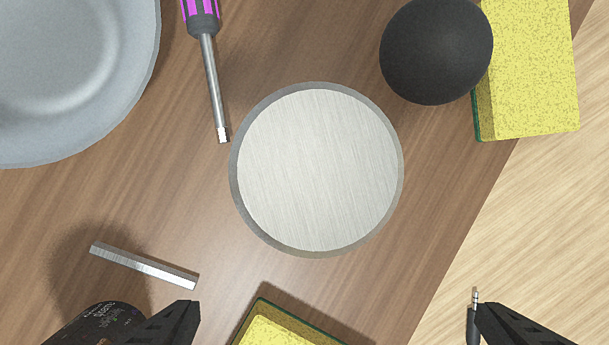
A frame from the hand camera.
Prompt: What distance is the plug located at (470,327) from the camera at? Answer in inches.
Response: It's about 10.7 inches away.

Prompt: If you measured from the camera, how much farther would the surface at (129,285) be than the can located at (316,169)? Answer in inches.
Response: Depth difference is 4.0 inches.

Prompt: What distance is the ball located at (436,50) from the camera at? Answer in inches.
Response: The depth is 8.1 inches.

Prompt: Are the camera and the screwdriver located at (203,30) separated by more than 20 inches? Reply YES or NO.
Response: NO

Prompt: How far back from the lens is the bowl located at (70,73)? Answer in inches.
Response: Depth: 9.6 inches.

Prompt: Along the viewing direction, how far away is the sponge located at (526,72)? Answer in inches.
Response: It's 9.7 inches away.

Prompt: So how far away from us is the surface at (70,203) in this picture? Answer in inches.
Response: Estimated at 9.9 inches.

